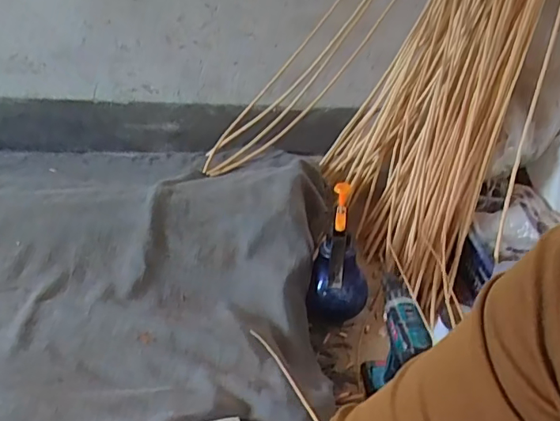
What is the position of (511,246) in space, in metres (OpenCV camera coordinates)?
(0.486, 0.076, 1.088)

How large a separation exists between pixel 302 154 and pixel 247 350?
0.741m

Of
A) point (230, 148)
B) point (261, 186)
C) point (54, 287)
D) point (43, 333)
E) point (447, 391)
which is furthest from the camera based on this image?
point (230, 148)

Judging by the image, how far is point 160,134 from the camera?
4.660 feet

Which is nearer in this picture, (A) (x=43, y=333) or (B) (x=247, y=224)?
(A) (x=43, y=333)

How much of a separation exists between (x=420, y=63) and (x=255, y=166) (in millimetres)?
451

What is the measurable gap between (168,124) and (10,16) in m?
0.441

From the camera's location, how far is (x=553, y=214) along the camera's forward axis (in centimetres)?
114.9

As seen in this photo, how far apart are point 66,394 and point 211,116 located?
32.56 inches

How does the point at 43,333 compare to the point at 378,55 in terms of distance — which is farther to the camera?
the point at 378,55

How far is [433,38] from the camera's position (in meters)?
1.172

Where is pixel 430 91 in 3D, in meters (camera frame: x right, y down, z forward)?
(0.353, -0.279, 1.215)

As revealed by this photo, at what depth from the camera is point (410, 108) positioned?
4.056 feet

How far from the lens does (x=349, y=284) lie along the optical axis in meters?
0.968

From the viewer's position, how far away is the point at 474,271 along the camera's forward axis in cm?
112.3

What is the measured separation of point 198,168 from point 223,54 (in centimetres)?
28.0

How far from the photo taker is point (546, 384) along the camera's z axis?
24.4 centimetres

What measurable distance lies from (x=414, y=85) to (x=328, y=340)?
631 millimetres

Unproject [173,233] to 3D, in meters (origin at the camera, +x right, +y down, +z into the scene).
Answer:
(-0.207, 0.045, 1.008)

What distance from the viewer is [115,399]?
0.738 metres

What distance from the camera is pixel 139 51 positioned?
129.5 centimetres

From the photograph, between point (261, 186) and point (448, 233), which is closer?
point (261, 186)

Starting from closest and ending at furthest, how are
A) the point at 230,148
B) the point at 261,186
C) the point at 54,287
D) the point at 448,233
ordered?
1. the point at 54,287
2. the point at 261,186
3. the point at 448,233
4. the point at 230,148
